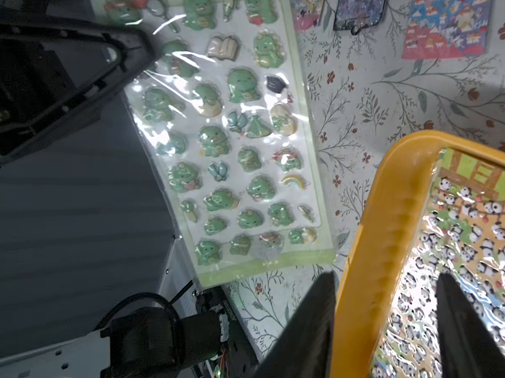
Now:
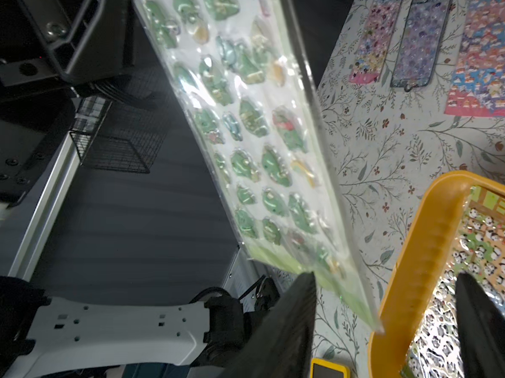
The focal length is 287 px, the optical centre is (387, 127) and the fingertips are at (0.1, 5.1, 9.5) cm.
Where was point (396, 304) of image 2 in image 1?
[355, 302]
